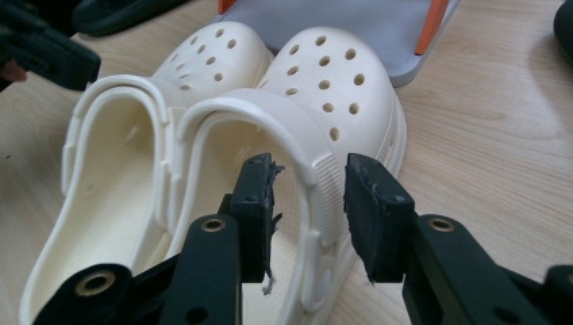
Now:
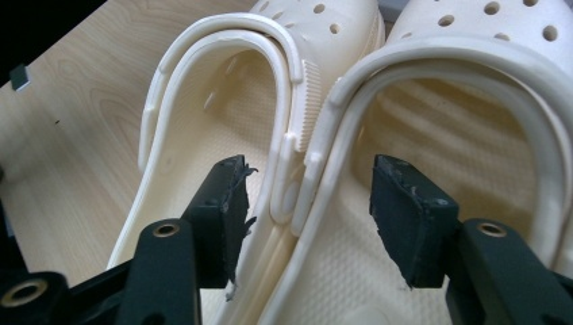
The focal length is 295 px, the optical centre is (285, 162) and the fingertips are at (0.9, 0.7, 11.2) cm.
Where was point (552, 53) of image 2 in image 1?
[356, 94]
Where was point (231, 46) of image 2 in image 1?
[124, 98]
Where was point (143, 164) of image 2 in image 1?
[66, 189]
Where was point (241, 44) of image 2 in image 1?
[129, 96]
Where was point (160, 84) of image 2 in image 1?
[76, 126]
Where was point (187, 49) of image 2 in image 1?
[93, 100]
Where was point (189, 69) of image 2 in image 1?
[98, 115]
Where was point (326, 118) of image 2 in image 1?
[178, 149]
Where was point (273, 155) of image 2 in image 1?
[155, 178]
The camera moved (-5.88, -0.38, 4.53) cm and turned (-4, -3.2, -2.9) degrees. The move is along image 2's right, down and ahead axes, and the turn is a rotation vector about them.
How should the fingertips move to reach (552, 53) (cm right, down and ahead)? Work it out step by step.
Same point in image 1: (356, 94)
Lens distortion: small
Corrected for the turn = (356, 94) rotated by (4, 3.2, 2.9) degrees = (379, 75)
Disparity in x = 379 − 552 = -173 px
Pixels from centre = 379 − 285 = 94 px
Depth = (focal length × move right − pixels from centre × move ahead) ÷ disparity = (295 × (-5.88) − 94 × 4.53) ÷ (-173) = (-1734.6 − 425.82) ÷ (-173) = -2160.42 ÷ (-173) = 12.5 cm
Right of the camera = (x − centre x) × depth ÷ focal length = (552 − 285) × 12.5 ÷ 295 = 11.3 cm
Down from the camera = (y − centre y) × depth ÷ focal length = (53 − 162) × 12.5 ÷ 295 = -4.6 cm
Offset = (right, down, depth) − fingertips = (11.3, -4.6, 12.5) − (0.9, 0.7, 11.2) = (10.4, -5.3, 1.3) cm
Between the fingers? no
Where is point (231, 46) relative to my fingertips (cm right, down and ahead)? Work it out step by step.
Same point in image 1: (124, 98)
Lens distortion: small
Corrected for the turn = (124, 98) rotated by (4, 3.2, 2.9) degrees = (146, 71)
Disparity in x = 146 − 231 = -85 px
Pixels from centre = 146 − 285 = -139 px
Depth = (focal length × move right − pixels from centre × move ahead) ÷ disparity = (295 × (-5.88) − (-139) × 4.53) ÷ (-85) = (-1734.6 − (-629.67)) ÷ (-85) = -1104.93 ÷ (-85) = 13.0 cm
Right of the camera = (x − centre x) × depth ÷ focal length = (231 − 285) × 13.0 ÷ 295 = -2.4 cm
Down from the camera = (y − centre y) × depth ÷ focal length = (46 − 162) × 13.0 ÷ 295 = -5.1 cm
Offset = (right, down, depth) − fingertips = (-2.4, -5.1, 13.0) − (0.9, 0.7, 11.2) = (-3.3, -5.8, 1.8) cm
Between the fingers? no
